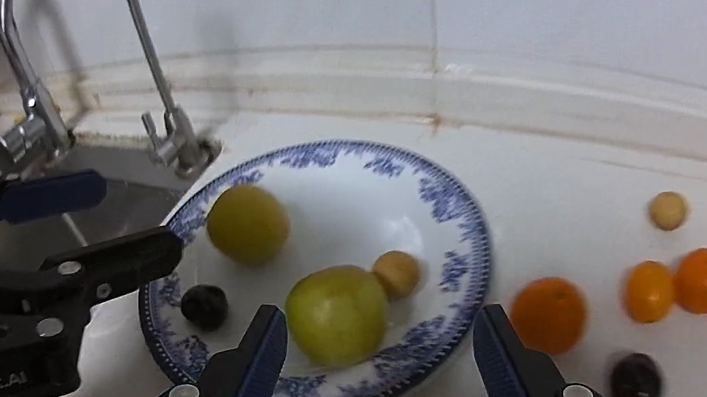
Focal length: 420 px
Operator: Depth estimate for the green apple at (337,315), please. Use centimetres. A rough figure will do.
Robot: roughly 17 centimetres
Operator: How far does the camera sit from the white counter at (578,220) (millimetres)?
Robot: roughly 259 millimetres
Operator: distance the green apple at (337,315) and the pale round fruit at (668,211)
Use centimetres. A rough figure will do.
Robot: roughly 22 centimetres
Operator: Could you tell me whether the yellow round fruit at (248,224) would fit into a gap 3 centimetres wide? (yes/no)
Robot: no
